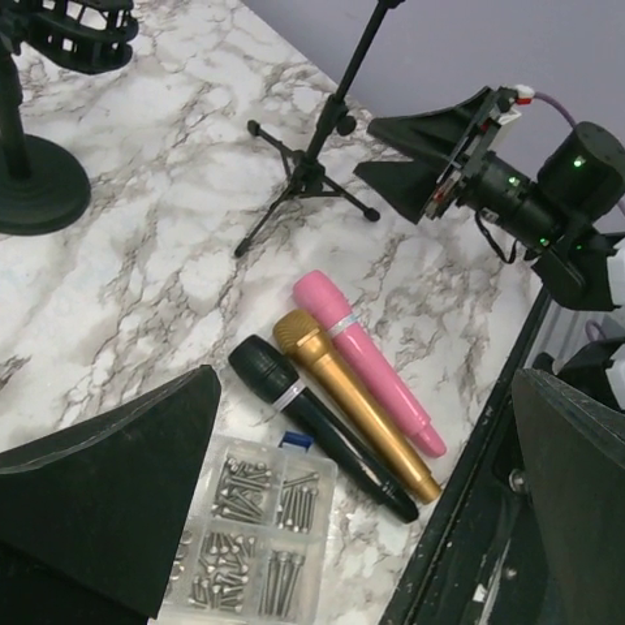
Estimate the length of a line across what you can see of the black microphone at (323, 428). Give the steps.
True span ≈ 23.4 cm
Endpoints: (239, 345), (414, 519)
Apparent span = √((414 − 239)² + (519 − 345)²) = 247 px
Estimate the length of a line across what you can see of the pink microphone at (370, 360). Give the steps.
True span ≈ 23.5 cm
Endpoints: (302, 277), (445, 451)
Apparent span = √((445 − 302)² + (451 − 277)²) = 225 px
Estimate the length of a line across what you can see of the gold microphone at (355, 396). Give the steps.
True span ≈ 23.2 cm
Endpoints: (283, 318), (441, 490)
Apparent span = √((441 − 283)² + (490 − 318)²) = 234 px
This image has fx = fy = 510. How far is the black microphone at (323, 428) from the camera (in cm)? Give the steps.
Depth = focal length × true span ÷ apparent span = 510 × 23.4 ÷ 247 = 48.3 cm
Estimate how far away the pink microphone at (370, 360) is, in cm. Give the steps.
Depth = focal length × true span ÷ apparent span = 510 × 23.5 ÷ 225 = 53.3 cm
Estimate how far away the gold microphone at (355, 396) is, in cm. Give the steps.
Depth = focal length × true span ÷ apparent span = 510 × 23.2 ÷ 234 = 50.6 cm
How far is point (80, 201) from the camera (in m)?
0.48
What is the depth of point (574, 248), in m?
0.46
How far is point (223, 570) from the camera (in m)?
0.41
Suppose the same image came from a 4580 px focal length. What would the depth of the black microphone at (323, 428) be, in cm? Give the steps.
Depth = focal length × true span ÷ apparent span = 4580 × 23.4 ÷ 247 = 433.9 cm
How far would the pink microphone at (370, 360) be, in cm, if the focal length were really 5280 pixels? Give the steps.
Depth = focal length × true span ÷ apparent span = 5280 × 23.5 ÷ 225 = 551.5 cm
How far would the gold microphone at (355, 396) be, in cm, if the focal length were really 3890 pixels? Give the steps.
Depth = focal length × true span ÷ apparent span = 3890 × 23.2 ÷ 234 = 385.7 cm
